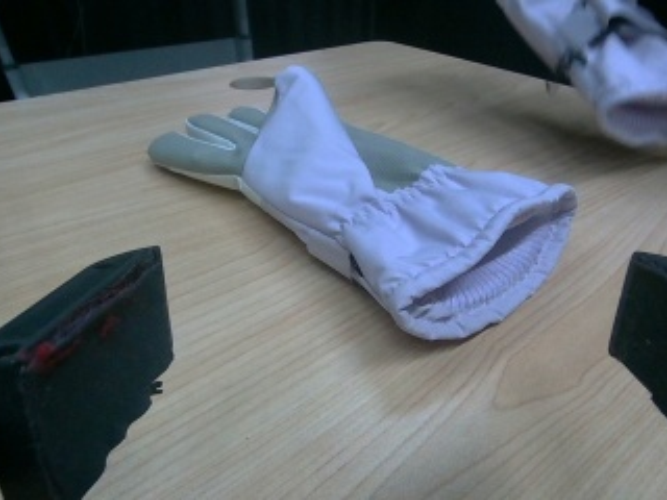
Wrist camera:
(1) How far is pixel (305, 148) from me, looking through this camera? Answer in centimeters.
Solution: 22.2 cm
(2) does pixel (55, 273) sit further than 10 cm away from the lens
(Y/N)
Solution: Y
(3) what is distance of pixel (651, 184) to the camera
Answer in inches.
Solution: 10.9 in
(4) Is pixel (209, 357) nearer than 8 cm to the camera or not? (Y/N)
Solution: N
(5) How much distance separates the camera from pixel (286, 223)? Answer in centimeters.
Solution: 21.5 cm
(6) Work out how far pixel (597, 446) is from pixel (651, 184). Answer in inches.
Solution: 8.3 in
